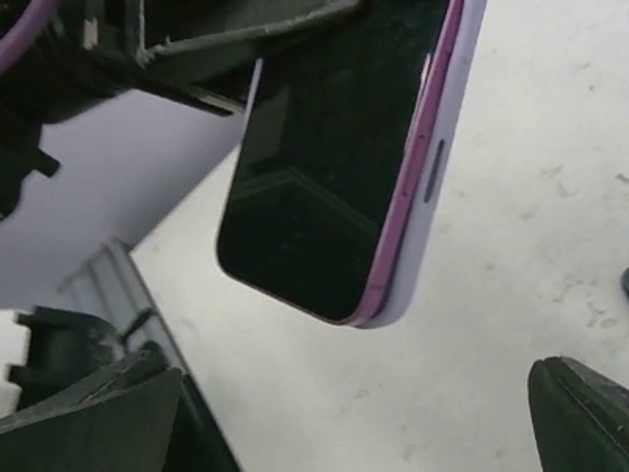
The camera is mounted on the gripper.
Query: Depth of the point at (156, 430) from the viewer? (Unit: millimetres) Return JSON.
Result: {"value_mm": 137}
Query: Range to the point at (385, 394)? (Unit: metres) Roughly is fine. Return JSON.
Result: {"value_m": 0.48}
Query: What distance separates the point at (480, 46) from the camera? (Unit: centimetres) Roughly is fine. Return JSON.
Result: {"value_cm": 63}
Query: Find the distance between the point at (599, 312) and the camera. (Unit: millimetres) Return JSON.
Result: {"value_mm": 419}
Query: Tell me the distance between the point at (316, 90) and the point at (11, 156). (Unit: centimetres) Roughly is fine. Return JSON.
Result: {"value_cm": 19}
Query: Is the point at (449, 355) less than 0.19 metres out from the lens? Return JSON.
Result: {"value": false}
